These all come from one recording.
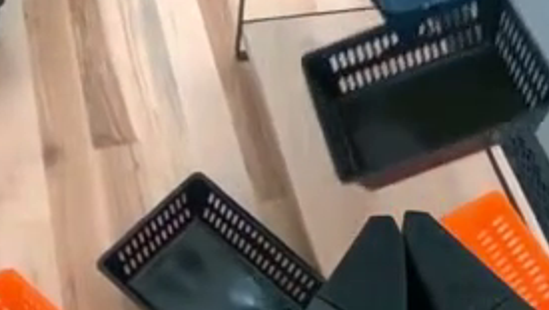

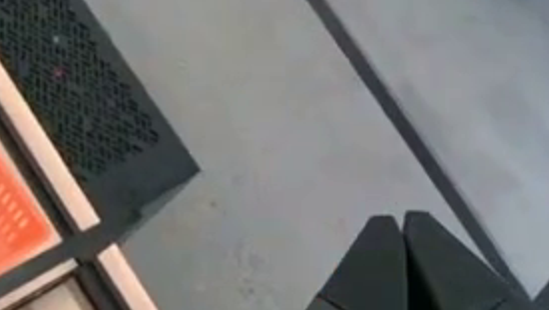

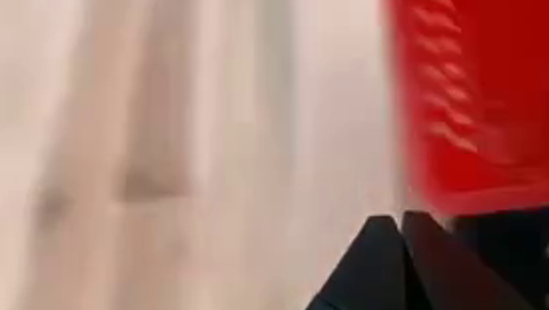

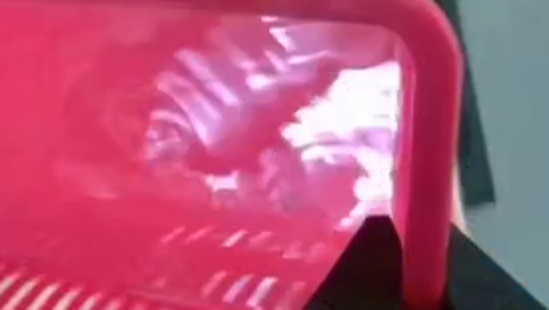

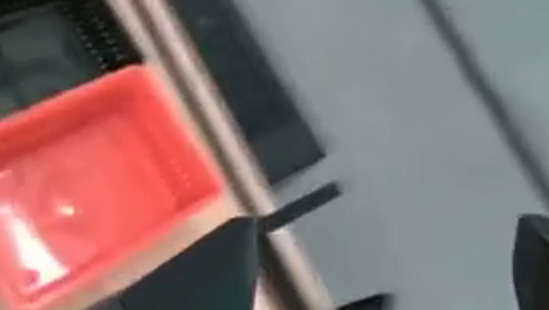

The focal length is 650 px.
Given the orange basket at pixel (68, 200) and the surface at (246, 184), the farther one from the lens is the surface at (246, 184).
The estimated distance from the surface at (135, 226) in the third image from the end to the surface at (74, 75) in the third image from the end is 114 millimetres.
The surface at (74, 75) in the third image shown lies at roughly 373 millimetres from the camera.
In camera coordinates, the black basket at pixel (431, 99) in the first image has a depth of 462 millimetres.
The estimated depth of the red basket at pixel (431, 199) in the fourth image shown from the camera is 76 millimetres.
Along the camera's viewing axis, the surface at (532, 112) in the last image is 2110 millimetres out.
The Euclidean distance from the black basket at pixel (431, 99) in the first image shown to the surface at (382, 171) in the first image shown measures 70 millimetres.
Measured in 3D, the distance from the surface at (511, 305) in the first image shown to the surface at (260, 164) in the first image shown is 556 millimetres.
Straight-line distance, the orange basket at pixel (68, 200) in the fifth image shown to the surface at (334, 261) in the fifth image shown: 1174 millimetres.
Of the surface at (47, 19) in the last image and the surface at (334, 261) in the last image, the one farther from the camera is the surface at (334, 261) in the last image.
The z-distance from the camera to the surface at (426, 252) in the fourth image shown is 78 millimetres.
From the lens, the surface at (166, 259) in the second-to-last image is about 185 millimetres away.
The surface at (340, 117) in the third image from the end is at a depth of 297 millimetres.
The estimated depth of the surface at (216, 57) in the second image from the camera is 1807 millimetres.
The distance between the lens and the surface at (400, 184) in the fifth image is 1761 millimetres.
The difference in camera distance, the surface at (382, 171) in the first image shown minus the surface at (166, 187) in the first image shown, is -164 millimetres.
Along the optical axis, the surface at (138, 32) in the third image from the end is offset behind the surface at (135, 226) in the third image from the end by 67 millimetres.
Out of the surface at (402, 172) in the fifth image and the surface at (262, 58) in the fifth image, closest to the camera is the surface at (262, 58) in the fifth image.
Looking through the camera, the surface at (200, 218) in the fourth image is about 181 millimetres away.
